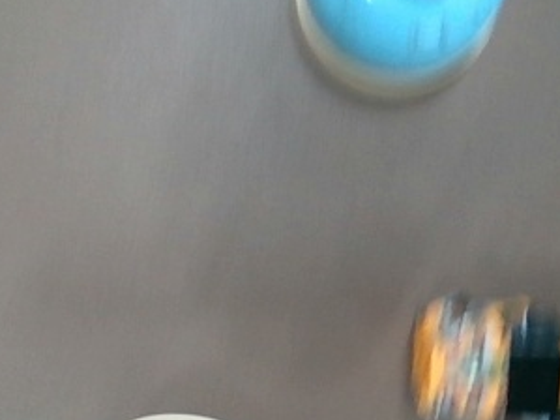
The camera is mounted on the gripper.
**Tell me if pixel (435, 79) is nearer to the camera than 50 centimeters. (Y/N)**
Y

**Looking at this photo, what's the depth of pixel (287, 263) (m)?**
0.243 meters

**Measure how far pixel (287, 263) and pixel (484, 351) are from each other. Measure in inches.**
2.7 inches

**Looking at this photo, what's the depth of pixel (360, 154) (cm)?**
24.4 centimeters

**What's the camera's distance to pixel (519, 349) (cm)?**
21.9 centimeters

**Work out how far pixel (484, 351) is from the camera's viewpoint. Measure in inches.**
8.6 inches

